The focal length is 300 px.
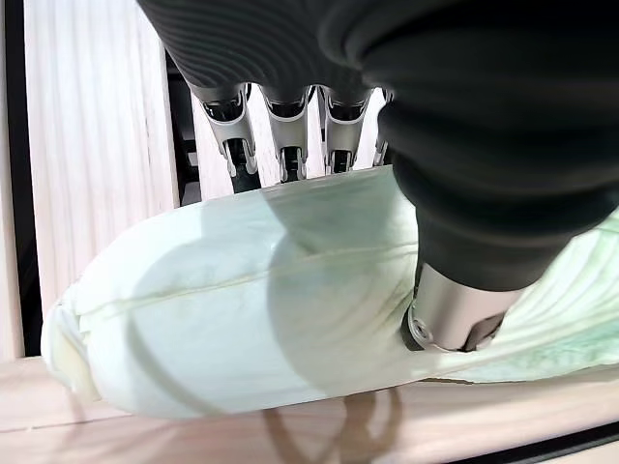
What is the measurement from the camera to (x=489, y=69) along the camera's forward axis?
3.7cm

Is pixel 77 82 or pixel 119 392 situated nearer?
pixel 119 392

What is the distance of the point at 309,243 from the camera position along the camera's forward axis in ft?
0.335

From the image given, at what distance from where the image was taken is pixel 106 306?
103mm

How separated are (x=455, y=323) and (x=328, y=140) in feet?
0.330

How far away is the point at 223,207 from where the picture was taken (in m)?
0.111

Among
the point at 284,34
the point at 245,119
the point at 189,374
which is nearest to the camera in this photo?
the point at 284,34

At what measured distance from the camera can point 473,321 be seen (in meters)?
0.080

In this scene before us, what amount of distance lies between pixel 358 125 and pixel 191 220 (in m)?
0.080

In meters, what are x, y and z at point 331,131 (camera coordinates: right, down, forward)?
(0.007, -0.054, 0.138)

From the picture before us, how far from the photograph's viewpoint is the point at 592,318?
4.52 inches

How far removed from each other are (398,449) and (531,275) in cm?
9.9

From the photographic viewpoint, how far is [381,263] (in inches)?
4.02

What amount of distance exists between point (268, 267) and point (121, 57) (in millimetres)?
121

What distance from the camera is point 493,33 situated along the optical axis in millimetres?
36

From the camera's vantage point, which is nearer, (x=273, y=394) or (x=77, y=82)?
(x=273, y=394)

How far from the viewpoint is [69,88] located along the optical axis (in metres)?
0.133

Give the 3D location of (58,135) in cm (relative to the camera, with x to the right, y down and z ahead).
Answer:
(-11.3, -5.1, 13.4)

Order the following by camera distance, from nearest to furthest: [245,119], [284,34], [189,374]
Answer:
[284,34]
[189,374]
[245,119]

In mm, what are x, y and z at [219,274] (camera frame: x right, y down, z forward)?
(-32, 8, 101)

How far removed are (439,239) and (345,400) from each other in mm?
90

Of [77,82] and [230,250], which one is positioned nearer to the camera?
[230,250]

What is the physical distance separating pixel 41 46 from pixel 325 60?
14.6 cm
